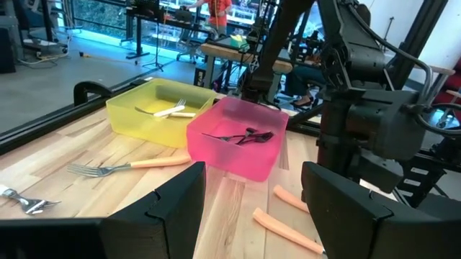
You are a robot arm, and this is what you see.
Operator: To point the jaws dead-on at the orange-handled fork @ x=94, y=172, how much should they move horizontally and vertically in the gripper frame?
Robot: Left 24.2 centimeters / down 14.0 centimeters.
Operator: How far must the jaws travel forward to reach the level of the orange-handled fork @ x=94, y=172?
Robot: 24.1 centimeters.
